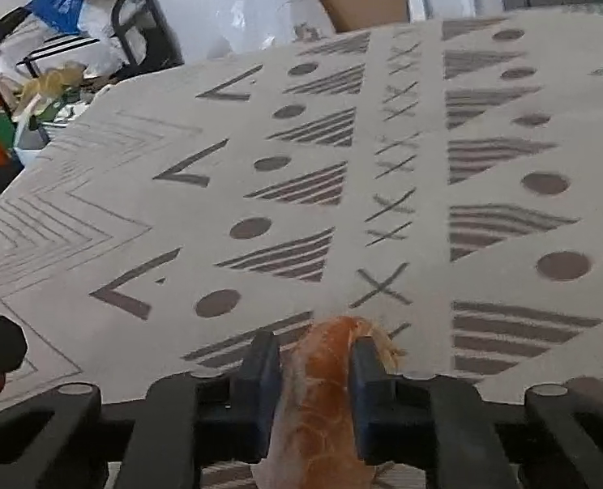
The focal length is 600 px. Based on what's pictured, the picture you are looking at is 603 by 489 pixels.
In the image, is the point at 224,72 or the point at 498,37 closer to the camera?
the point at 498,37

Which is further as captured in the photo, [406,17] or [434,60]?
[406,17]

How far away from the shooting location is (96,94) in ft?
5.040

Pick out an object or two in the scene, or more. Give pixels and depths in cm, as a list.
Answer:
- cloth [505,171]: 23.8 cm

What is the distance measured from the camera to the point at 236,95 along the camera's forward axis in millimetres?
368

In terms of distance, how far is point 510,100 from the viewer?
273 mm

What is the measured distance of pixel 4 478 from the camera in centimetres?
6.4

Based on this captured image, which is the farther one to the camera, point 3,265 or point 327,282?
point 3,265

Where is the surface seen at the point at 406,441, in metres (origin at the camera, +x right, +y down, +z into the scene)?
(0.017, 0.032, 0.095)

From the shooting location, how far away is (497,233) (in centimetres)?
21.3

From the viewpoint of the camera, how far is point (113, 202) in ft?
1.051

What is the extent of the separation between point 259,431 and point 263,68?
319mm

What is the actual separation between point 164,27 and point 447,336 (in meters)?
1.765

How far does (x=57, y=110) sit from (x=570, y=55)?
5.253 feet

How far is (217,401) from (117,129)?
0.326 meters

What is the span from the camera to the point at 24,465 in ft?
0.223

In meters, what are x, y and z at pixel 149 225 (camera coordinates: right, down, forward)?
(-0.075, -0.009, 0.292)

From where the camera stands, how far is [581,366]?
6.57 inches
